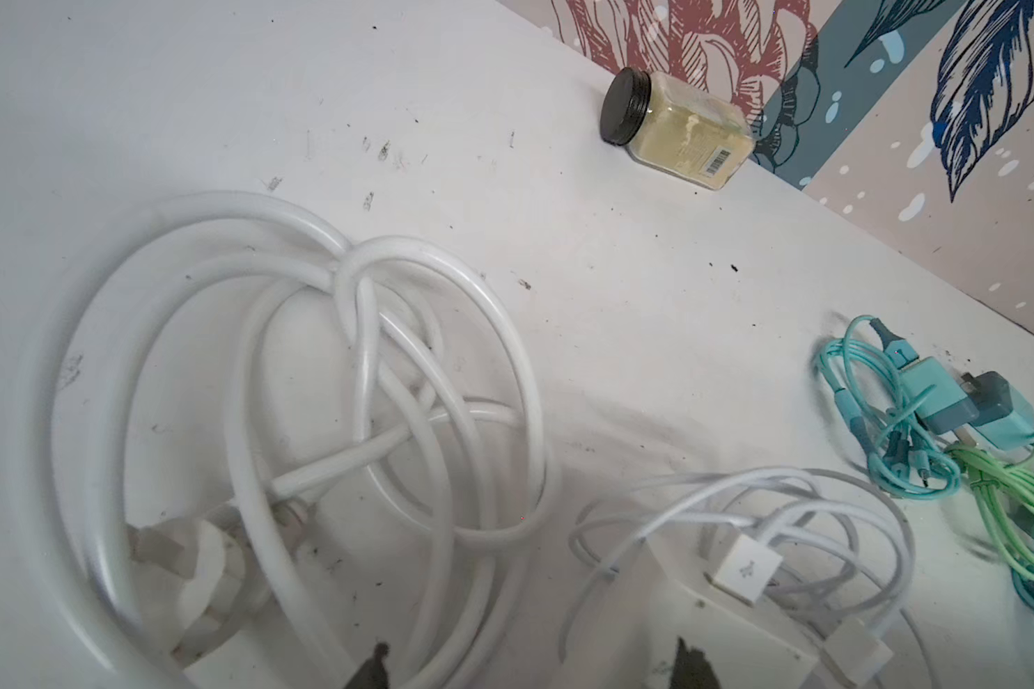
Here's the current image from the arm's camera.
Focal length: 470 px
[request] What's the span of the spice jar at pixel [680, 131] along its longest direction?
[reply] 11.0 centimeters
